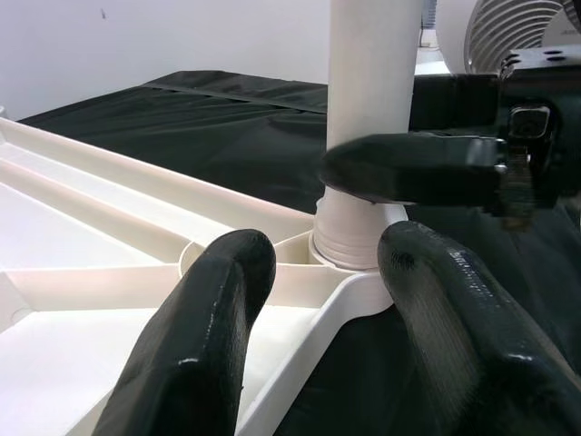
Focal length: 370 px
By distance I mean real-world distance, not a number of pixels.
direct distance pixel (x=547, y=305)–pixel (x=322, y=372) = 114 millimetres
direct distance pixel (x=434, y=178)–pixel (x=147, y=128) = 350 millimetres
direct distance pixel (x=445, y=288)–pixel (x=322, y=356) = 99 millimetres
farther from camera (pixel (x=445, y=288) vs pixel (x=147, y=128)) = Pixel (x=147, y=128)
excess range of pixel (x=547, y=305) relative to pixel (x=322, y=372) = 26 millimetres
